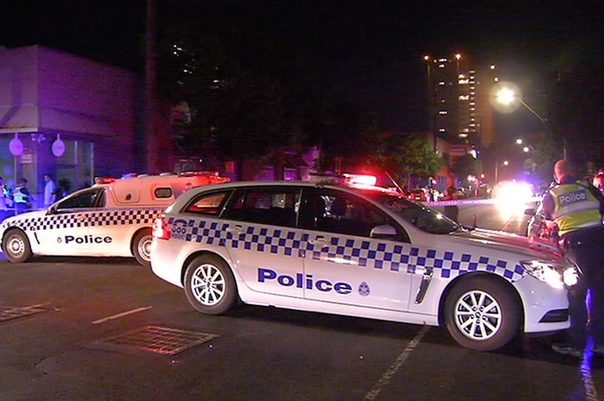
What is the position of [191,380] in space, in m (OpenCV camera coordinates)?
(-0.93, 1.51, 5.50)

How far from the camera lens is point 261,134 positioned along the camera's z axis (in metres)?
21.5

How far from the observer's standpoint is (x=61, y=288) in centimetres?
983

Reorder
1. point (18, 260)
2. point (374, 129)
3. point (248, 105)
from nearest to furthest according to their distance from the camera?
point (18, 260) < point (248, 105) < point (374, 129)

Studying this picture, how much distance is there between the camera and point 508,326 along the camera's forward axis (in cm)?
625

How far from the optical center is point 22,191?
18266mm

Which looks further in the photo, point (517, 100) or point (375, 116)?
point (375, 116)

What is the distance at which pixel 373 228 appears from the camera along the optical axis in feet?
22.6

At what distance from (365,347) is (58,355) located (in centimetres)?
297

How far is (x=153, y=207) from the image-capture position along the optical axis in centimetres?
1211

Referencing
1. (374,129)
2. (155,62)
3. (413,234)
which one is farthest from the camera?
(374,129)

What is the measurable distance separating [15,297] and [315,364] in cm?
518

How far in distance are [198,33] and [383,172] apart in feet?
59.0

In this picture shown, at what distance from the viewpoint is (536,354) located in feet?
20.7

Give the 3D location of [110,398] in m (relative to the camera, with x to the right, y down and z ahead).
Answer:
(-1.49, 1.54, 5.07)

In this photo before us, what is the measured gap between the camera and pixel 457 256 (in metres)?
6.46

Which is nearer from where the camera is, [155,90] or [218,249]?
[218,249]

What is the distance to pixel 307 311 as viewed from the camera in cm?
758

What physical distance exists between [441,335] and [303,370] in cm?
196

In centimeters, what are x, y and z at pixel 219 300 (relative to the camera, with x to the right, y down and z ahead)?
(-98, 120, 780)

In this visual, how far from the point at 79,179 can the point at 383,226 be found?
17201mm

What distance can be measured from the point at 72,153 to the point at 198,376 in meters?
17.6

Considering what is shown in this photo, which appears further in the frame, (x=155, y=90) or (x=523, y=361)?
(x=155, y=90)
